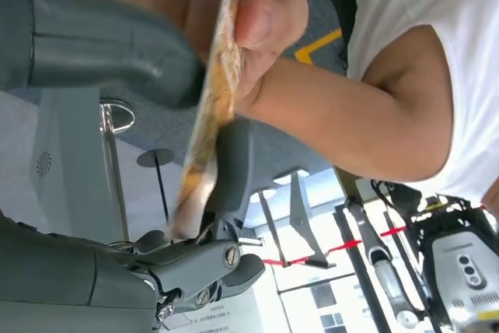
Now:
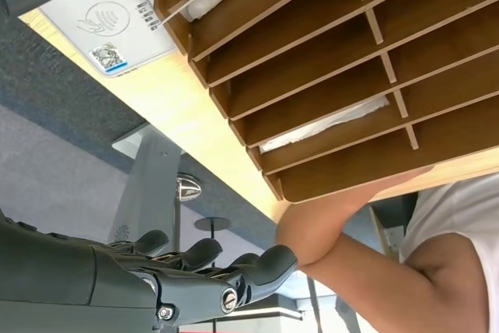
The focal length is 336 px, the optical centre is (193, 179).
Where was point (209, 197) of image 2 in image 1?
[145, 124]
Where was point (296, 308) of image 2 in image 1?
[255, 236]
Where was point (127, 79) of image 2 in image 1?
out of view
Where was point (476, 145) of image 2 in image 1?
out of view
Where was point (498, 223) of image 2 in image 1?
out of view
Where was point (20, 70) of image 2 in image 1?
out of view
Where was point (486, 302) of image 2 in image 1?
[451, 93]
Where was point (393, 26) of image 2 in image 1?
out of view
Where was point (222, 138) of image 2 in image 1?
out of view
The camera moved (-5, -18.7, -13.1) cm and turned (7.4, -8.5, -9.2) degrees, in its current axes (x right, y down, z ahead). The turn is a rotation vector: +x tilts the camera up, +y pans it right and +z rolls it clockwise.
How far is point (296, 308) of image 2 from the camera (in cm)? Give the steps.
Same point in image 1: (255, 236)
Lens distortion: small
Without the rotation = (255, 236) rotated by (-7.4, 8.5, 9.2) degrees = (297, 299)
Disparity in y = 299 - 308 = -9 px, too small to triangulate
Estimated depth ≈ 467.9 cm
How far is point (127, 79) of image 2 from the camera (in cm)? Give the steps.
Same point in image 1: out of view, so can't triangulate
Estimated depth ≈ 33.9 cm
